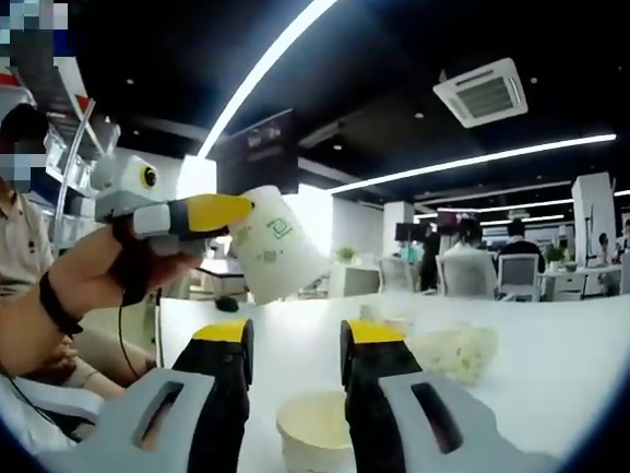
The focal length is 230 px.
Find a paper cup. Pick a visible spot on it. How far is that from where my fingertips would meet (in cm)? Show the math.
Where the fingertips would meet: at (311, 312), depth: about 12.8 cm
Paper cup: at (278, 257), depth: about 15.7 cm
Forward = object depth - fingertip depth = 15.7 - 12.8 = 2.9 cm
Right of the fingertips: about -2.0 cm
Down from the fingertips: about -2.8 cm
Total distance = sqrt(forward^2 + right^2 + down^2) = sqrt(2.9^2 + (-2.0)^2 + (-2.8)^2) = 4.5 cm
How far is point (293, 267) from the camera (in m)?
0.155
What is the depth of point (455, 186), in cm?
435.9
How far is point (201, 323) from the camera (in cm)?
49.6
